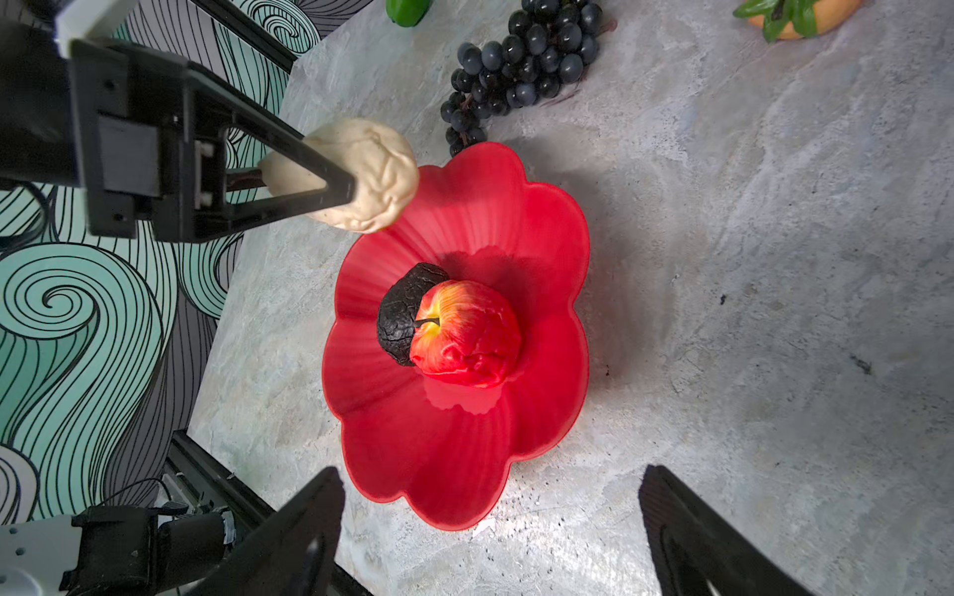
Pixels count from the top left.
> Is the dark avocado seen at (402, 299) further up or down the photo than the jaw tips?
up
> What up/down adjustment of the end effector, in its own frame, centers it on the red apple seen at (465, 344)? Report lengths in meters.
down by 0.030 m
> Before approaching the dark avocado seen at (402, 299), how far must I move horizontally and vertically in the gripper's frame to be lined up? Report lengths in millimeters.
left by 68 mm, down by 34 mm
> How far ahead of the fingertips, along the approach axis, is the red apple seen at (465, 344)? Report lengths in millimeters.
109 mm
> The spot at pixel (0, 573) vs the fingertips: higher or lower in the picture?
lower
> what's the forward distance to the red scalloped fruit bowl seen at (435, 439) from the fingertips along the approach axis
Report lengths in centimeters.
11.9 cm
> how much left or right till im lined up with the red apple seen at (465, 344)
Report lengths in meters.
left by 0.014 m
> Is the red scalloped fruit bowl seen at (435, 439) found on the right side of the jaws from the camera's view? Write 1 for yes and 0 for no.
0
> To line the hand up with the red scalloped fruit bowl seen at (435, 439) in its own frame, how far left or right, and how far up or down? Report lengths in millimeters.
left by 40 mm, down by 117 mm
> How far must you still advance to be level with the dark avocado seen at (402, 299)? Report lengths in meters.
0.174 m
